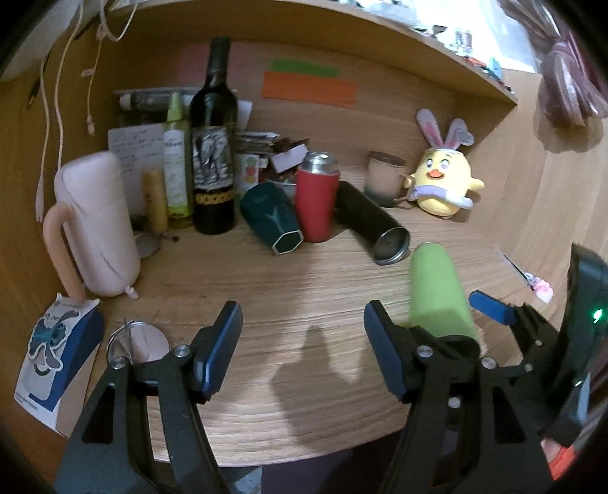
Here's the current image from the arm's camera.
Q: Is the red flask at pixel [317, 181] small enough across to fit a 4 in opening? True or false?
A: True
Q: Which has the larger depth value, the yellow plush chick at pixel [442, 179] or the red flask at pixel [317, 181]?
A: The yellow plush chick
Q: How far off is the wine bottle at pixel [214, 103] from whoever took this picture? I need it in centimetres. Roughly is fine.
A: About 25 cm
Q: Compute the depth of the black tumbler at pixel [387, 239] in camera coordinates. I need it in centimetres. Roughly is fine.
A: About 31 cm
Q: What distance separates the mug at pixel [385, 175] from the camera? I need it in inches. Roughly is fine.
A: About 19 in
